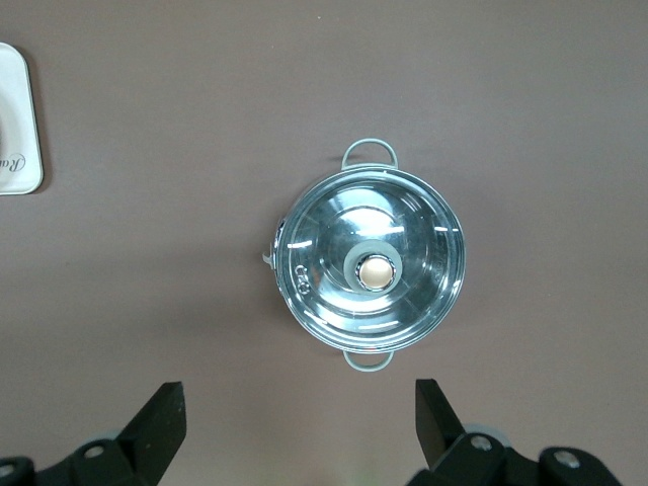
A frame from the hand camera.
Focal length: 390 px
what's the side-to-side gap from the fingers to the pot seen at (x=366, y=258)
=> 59 mm to the right
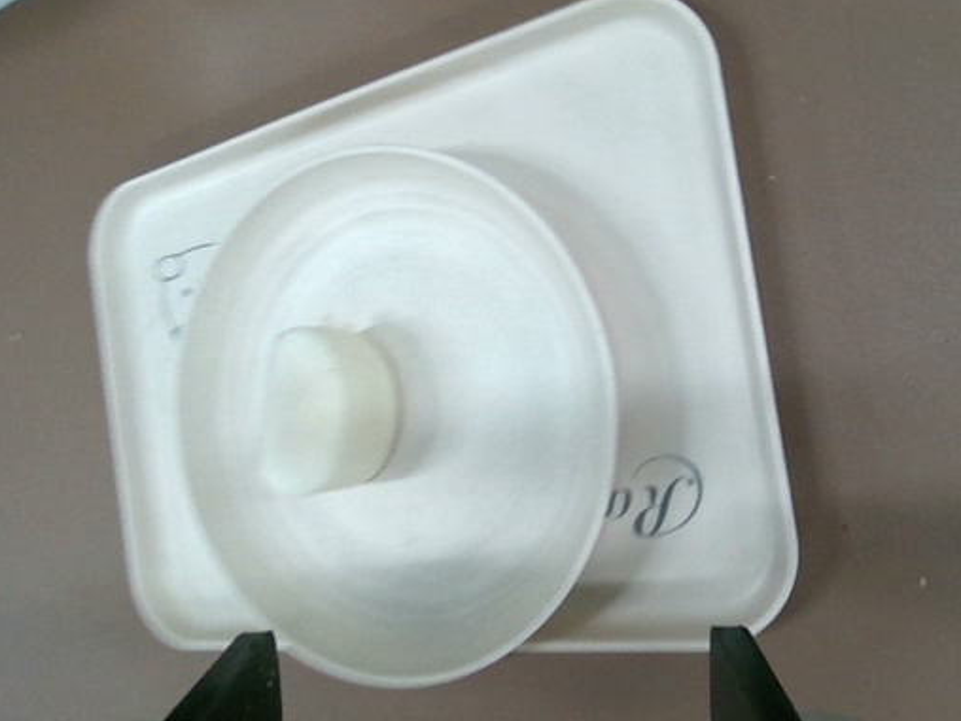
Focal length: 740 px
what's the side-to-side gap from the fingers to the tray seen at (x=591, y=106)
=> 29 mm to the right
